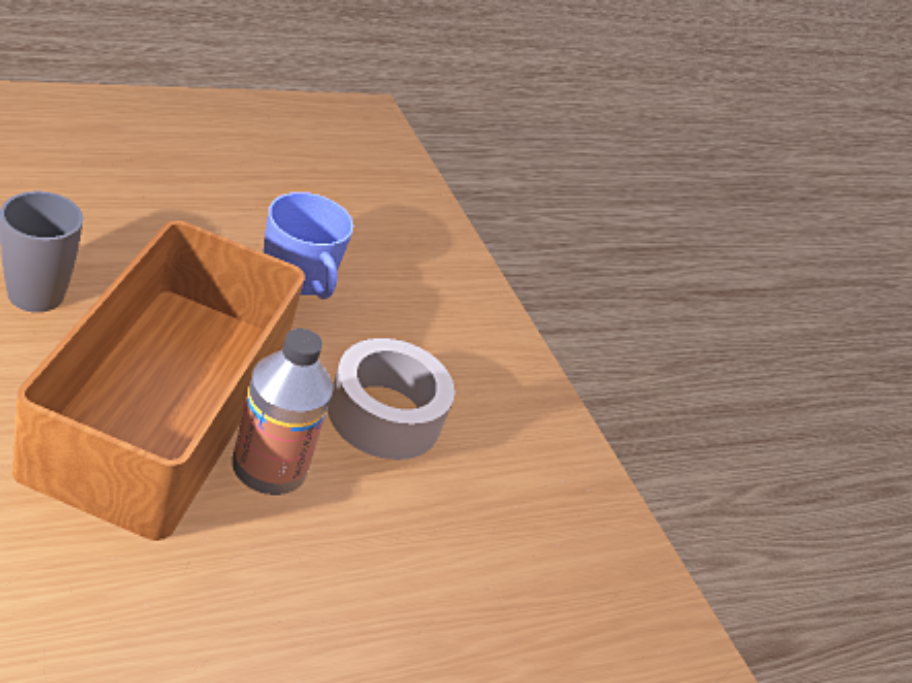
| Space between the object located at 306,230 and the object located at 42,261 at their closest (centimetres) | 19.3 |
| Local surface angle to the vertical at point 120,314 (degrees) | 0 |
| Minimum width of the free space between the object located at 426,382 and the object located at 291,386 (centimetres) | 4.6 |
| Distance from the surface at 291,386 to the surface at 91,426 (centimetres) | 19.3 |
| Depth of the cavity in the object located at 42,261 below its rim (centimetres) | 9.1 |
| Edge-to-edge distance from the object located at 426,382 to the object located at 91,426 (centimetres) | 5.9 |
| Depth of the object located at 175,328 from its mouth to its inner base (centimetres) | 8.5 |
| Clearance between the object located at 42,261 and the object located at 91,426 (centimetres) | 5.8 |
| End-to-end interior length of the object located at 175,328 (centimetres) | 27.2 |
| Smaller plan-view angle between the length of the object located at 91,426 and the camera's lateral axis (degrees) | 75 |
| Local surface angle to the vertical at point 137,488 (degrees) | 0 |
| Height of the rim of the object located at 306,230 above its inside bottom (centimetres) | 6.9 |
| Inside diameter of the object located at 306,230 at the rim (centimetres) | 8.4 |
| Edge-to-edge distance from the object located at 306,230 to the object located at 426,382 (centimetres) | 8.2 |
